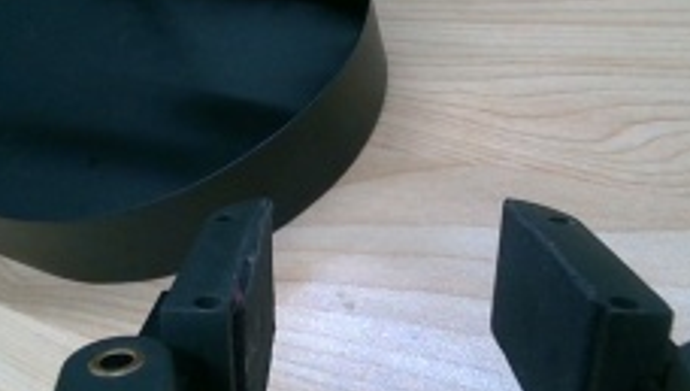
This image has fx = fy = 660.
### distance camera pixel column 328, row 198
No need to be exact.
19 centimetres.

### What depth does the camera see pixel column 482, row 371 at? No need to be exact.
15 centimetres.

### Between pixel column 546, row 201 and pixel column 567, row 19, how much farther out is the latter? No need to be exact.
5 centimetres.

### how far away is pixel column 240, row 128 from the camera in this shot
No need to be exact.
22 centimetres.

